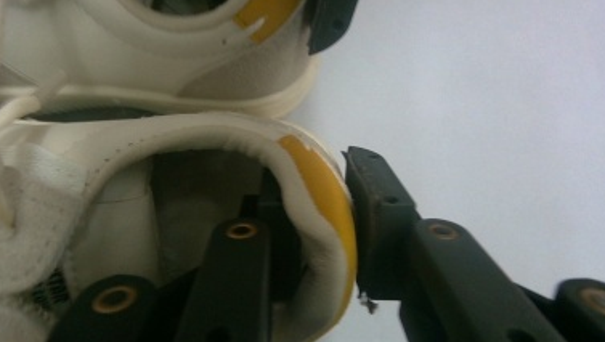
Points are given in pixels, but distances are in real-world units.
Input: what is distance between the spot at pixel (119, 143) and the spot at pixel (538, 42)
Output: Roughly 19.2 centimetres.
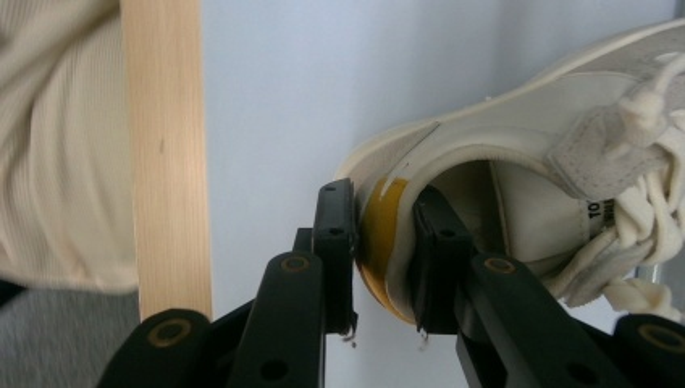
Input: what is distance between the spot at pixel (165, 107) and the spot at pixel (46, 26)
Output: Roughly 13.3 centimetres.
